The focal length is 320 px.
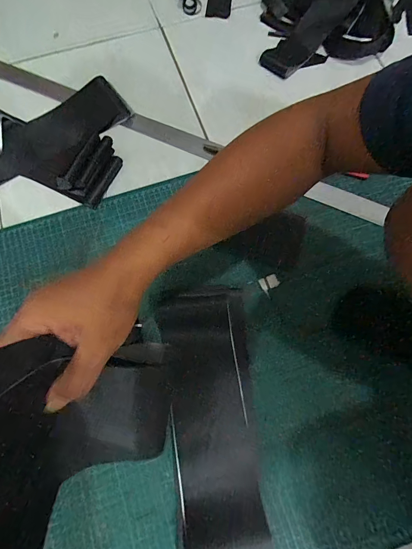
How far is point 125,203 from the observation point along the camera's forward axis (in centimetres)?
54.1

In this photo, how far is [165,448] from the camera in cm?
46.6

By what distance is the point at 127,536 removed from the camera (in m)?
0.434

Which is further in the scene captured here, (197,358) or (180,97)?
(180,97)

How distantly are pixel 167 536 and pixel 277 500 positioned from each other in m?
0.154

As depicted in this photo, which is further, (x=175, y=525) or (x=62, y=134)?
(x=62, y=134)

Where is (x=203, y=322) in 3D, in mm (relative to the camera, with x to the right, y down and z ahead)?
(-6, 73, 503)

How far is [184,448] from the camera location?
0.469m

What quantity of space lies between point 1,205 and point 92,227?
0.172 metres

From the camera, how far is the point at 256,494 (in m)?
0.463

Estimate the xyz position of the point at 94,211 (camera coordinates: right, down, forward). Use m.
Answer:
(-0.195, -0.112, 0.532)

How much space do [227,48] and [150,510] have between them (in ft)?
2.796

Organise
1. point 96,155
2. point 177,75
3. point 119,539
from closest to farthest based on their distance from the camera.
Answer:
point 119,539 → point 96,155 → point 177,75

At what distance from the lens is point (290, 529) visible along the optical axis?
1.482 ft

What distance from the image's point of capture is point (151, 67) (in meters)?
0.604

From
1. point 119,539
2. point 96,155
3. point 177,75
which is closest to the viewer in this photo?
point 119,539

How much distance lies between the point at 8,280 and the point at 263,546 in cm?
52.7

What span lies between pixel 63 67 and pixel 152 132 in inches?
9.75

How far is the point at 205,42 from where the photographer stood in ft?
2.206

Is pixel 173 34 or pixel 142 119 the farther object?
pixel 173 34

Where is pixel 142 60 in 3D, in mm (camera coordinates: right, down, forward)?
(-129, -428, 598)

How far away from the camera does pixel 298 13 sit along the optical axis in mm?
664

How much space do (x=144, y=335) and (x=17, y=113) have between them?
504mm
